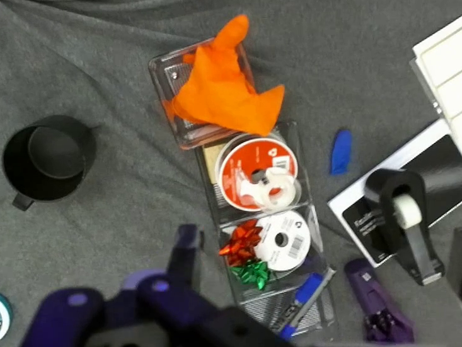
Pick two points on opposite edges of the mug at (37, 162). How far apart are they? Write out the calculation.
Real span ≈ 10.0 cm
Endpoints: (4, 173), (95, 145)
Span in pixels = √((95 - 4)² + (173 - 145)²) = 95 px
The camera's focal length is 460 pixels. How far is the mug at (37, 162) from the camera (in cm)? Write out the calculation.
Distance from the camera = focal length × real span / span in pixels = 460 × 10.0 / 95 = 48.4 cm
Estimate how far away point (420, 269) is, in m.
0.573
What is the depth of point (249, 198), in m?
0.546
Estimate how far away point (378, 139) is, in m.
0.615
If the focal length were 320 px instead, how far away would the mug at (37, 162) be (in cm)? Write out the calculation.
Distance from the camera = focal length × real span / span in pixels = 320 × 10.0 / 95 = 33.7 cm
